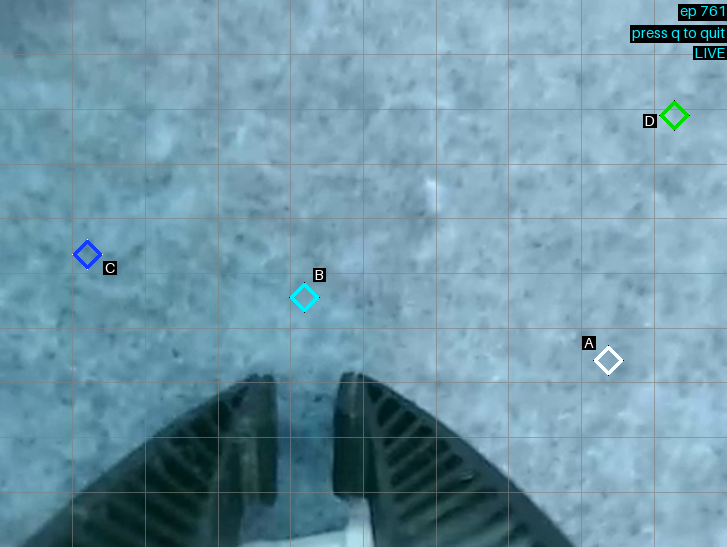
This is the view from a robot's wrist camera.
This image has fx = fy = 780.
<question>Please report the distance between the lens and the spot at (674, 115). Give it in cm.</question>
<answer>15.0</answer>
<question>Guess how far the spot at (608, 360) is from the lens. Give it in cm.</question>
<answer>15.0</answer>
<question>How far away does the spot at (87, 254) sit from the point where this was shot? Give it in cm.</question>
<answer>13.8</answer>
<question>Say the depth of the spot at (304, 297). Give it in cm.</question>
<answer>14.3</answer>
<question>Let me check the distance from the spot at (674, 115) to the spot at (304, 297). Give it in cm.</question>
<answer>7.8</answer>
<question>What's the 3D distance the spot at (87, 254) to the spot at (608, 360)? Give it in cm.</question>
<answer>9.8</answer>
